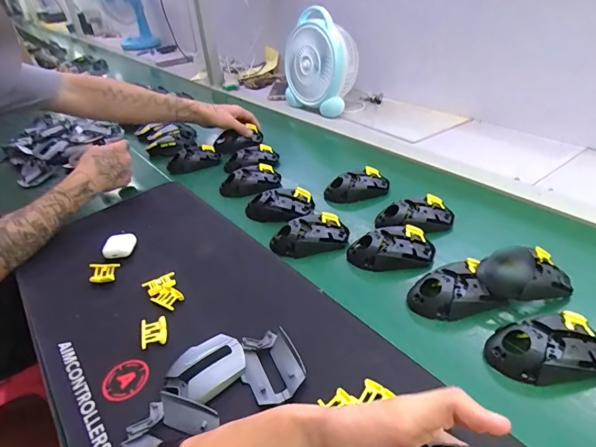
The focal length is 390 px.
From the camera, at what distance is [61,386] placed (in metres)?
0.456

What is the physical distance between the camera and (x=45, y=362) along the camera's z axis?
45.8 cm

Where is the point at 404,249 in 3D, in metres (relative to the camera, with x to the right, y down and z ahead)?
(0.144, 0.035, 0.532)

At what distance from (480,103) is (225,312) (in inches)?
33.41

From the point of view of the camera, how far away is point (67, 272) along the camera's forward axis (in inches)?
22.66

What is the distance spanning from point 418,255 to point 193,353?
1.030ft

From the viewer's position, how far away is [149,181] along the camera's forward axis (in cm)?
84.7

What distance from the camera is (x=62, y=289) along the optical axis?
0.556m

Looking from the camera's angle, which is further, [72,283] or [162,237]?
[162,237]

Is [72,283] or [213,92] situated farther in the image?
[213,92]

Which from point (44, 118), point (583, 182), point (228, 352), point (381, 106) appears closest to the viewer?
point (228, 352)

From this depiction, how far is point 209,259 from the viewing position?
55.5 centimetres

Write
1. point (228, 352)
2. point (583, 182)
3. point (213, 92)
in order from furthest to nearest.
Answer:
point (213, 92), point (583, 182), point (228, 352)

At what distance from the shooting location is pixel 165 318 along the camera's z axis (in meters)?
0.477

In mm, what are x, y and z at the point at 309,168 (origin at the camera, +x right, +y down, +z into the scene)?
(34, -164, 1166)

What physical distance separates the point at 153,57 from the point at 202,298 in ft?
6.614

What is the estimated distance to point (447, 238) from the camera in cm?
72.4

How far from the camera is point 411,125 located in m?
1.065

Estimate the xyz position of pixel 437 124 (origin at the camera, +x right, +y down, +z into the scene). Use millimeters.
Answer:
(368, -261, 1032)

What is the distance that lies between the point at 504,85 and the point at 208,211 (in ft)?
2.510

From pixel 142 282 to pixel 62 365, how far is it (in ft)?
0.442

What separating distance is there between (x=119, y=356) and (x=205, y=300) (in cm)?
11.5

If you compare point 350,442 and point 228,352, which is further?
point 228,352
